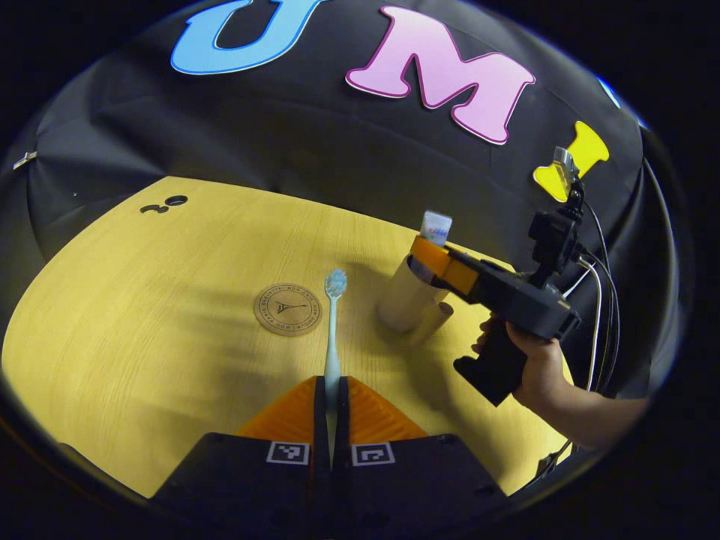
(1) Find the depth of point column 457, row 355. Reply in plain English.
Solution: Point column 457, row 355 appears at a camera distance of 0.338 m.
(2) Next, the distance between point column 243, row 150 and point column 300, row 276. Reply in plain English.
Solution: The distance separating point column 243, row 150 and point column 300, row 276 is roughly 0.363 m.
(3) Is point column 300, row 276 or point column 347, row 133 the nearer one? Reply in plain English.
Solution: Between point column 300, row 276 and point column 347, row 133, the one more in the foreground is point column 300, row 276.
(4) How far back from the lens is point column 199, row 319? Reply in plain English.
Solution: The distance between the lens and point column 199, row 319 is 0.233 m.
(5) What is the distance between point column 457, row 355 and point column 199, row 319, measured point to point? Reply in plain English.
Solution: As the crow flies, point column 457, row 355 to point column 199, row 319 is 0.371 m.
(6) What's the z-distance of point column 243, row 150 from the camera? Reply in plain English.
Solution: The range from the camera to point column 243, row 150 is 0.429 m.
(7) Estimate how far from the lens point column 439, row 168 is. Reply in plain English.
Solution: Measured from the camera, point column 439, row 168 is 0.481 m away.
